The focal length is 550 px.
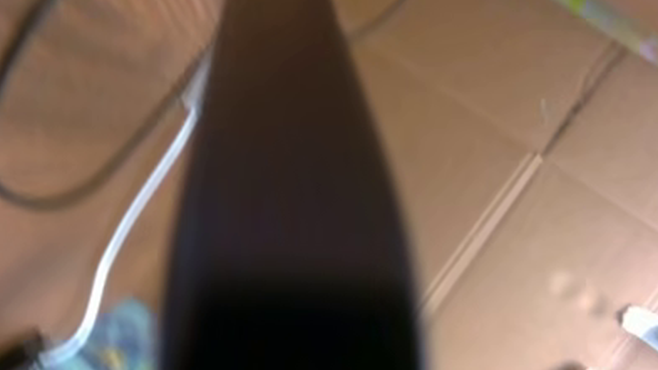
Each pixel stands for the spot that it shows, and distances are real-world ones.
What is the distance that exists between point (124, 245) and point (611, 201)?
0.781 m

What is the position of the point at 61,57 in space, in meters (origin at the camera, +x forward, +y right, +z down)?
(0.288, -0.148, -0.071)

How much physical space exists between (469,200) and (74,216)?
0.678 metres

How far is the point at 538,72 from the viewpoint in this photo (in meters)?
0.939

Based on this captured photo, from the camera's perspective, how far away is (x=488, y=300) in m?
0.957

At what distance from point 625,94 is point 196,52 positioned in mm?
749

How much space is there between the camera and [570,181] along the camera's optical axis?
0.951 metres

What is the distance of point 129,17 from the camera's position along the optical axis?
1.095 ft

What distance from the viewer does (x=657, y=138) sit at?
3.108ft

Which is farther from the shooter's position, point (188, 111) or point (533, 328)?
point (533, 328)

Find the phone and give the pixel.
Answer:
(290,246)

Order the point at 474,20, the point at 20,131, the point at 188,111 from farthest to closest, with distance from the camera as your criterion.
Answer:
the point at 474,20, the point at 188,111, the point at 20,131

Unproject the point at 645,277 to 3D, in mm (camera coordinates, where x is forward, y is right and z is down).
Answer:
(962, 524, 155)

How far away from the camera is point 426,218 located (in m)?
0.946

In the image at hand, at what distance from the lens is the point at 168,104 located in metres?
0.496

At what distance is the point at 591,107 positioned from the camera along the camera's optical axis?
3.095 feet

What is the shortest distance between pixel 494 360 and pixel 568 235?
24.7 centimetres
